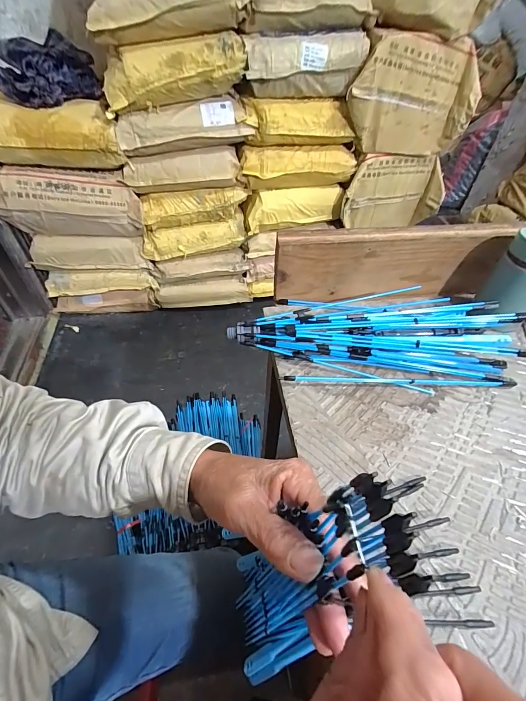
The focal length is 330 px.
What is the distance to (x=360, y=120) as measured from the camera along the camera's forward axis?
109.2 centimetres

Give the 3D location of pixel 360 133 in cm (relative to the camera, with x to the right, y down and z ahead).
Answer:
(33.0, -73.6, 113.5)

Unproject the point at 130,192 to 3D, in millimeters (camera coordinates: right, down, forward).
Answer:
(-459, -546, 1158)

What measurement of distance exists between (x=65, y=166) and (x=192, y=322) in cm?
71.9

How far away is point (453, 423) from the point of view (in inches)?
13.45

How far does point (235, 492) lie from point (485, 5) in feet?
4.648

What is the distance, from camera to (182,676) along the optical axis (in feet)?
2.445

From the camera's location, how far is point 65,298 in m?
1.372

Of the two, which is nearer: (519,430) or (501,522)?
(501,522)

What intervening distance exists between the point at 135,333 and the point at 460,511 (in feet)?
4.452

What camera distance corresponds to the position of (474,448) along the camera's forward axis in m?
0.325

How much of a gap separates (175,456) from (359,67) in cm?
125.3

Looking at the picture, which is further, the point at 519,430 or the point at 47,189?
the point at 47,189

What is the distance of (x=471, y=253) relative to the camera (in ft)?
1.402

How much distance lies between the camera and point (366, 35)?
3.273ft

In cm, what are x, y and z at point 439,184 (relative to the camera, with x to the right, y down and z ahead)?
(68.0, -63.9, 129.1)

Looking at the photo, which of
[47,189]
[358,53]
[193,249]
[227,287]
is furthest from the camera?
[227,287]

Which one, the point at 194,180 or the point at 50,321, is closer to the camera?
the point at 194,180

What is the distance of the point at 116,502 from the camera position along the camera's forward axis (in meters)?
0.256

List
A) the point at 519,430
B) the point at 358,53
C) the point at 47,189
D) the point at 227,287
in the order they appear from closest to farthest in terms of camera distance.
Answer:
the point at 519,430
the point at 358,53
the point at 47,189
the point at 227,287

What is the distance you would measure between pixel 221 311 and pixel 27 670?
1309 millimetres

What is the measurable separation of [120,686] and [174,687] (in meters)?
0.505

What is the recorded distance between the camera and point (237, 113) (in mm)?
1071
